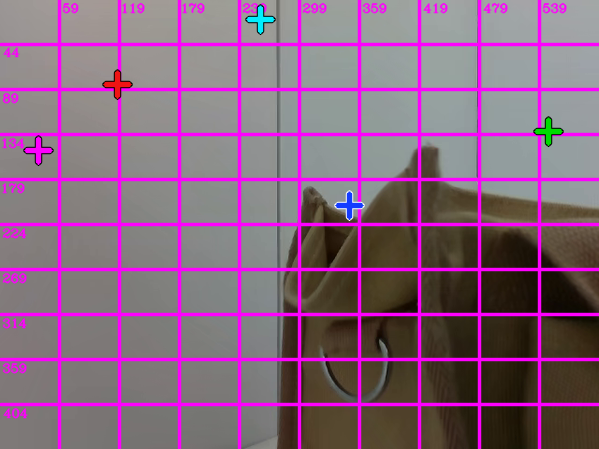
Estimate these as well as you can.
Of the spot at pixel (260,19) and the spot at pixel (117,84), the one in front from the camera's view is the spot at pixel (117,84).
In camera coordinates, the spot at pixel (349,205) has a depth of 22 inches.
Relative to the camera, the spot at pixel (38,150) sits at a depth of 14 inches.
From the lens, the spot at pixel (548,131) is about 26 inches away.
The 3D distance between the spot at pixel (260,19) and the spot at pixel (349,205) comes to 7 inches.
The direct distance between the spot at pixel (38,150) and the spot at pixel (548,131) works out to 22 inches.
